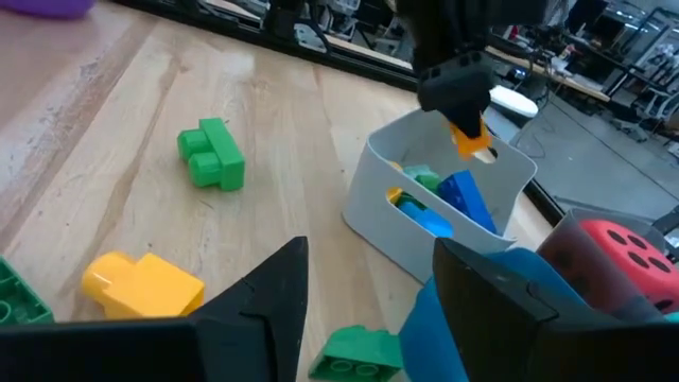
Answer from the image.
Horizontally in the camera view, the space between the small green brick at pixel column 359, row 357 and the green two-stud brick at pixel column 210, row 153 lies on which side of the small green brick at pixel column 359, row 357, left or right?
left
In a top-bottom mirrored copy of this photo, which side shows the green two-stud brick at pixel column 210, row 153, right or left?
left
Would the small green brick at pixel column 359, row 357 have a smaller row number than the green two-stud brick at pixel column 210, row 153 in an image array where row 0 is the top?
no
